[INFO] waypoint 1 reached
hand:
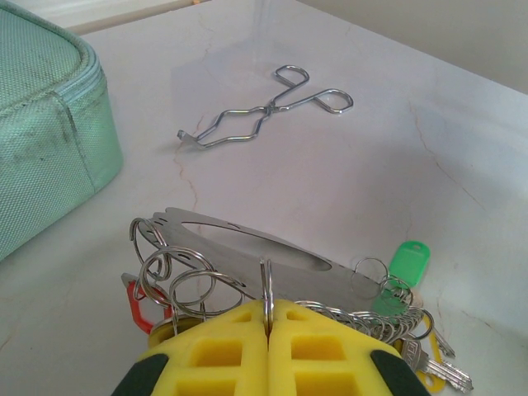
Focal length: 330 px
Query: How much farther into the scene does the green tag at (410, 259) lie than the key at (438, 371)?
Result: around 5.6 centimetres
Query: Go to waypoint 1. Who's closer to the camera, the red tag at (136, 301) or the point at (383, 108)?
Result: the red tag at (136, 301)
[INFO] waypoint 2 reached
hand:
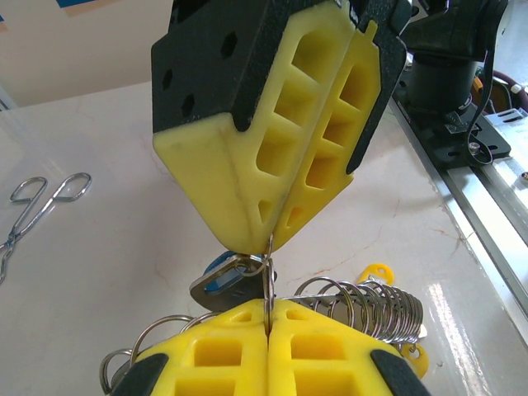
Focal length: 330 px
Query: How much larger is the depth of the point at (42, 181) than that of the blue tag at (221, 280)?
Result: around 33.2 centimetres
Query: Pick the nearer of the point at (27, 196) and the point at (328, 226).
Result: the point at (328, 226)
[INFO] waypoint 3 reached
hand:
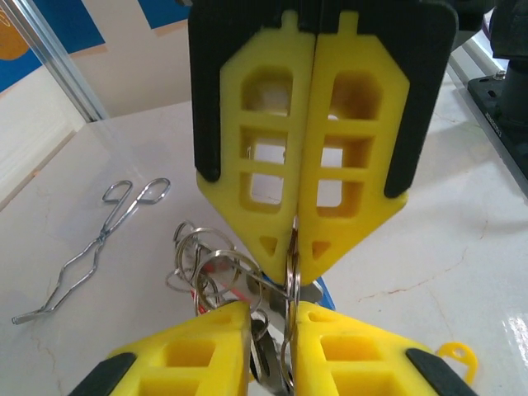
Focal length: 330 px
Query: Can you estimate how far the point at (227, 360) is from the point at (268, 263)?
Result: around 2.8 centimetres
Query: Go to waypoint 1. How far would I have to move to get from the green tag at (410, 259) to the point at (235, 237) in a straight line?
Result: around 13.6 centimetres
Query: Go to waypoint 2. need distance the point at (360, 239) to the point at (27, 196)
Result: around 41.1 centimetres
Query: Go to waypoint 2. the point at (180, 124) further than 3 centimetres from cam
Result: yes
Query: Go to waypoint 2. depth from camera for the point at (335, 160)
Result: around 9.3 centimetres
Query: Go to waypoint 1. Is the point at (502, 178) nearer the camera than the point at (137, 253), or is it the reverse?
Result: the point at (137, 253)
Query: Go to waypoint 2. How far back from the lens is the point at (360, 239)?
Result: around 27.7 centimetres
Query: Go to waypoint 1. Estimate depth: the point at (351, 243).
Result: around 25.2 centimetres
